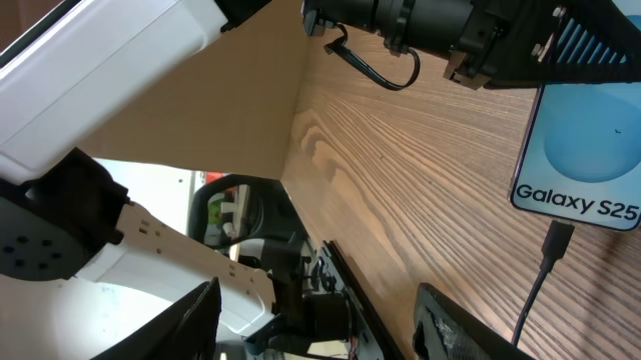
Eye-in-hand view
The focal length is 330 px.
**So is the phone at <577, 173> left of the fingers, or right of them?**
right

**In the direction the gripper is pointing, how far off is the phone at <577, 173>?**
4.1 inches

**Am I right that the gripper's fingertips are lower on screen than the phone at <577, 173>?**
yes

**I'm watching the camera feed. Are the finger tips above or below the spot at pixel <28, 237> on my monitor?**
below

